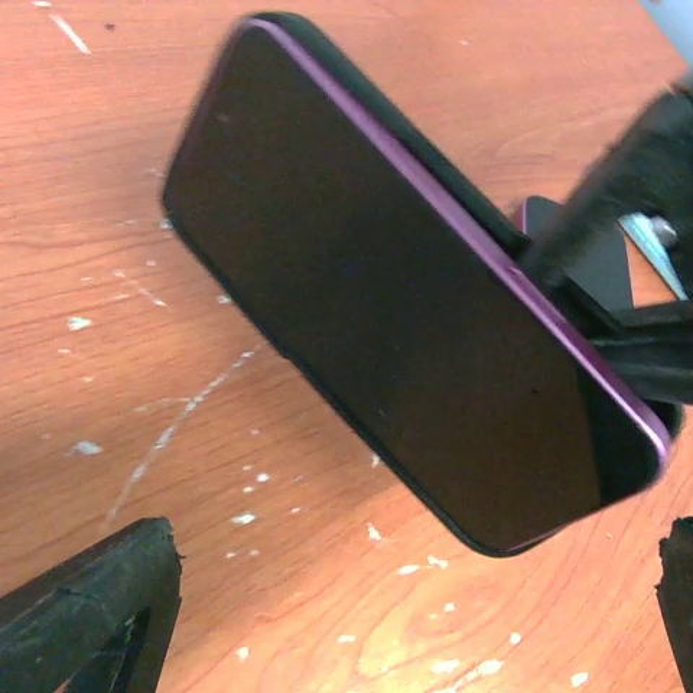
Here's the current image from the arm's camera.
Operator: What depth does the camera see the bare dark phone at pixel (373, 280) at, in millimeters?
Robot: 144 millimeters.
